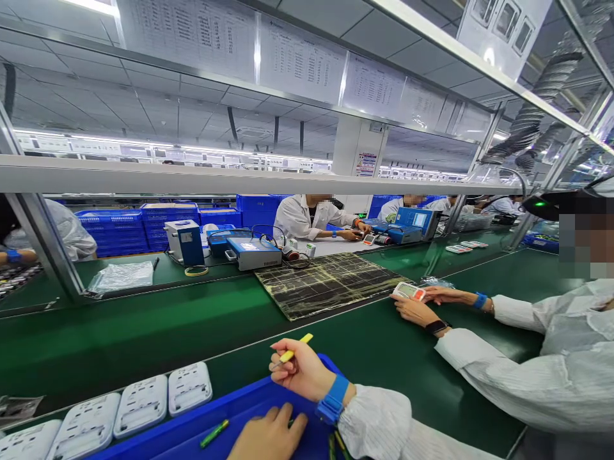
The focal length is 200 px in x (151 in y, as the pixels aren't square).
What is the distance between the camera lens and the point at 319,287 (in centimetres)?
71.3

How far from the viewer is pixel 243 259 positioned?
769 millimetres

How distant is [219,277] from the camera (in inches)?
31.15

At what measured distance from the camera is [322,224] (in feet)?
4.764

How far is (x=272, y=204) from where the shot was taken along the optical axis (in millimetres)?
3079

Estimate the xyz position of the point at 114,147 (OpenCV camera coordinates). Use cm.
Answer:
(-327.6, -186.0, 315.3)

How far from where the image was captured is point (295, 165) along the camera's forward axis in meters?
4.433

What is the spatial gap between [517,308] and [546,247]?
179.9cm

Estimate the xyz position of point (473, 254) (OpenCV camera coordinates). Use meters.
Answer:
(1.109, 0.222, 1.455)

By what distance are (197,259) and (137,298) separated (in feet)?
0.891

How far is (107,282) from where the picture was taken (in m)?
0.633

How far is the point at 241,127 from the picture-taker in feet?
16.188

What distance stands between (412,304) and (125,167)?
0.760 m

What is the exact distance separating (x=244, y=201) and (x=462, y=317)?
8.864ft

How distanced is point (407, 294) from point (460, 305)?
18.6 centimetres

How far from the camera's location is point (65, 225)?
781 mm

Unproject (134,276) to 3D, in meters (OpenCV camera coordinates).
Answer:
(-0.647, 0.233, 0.697)
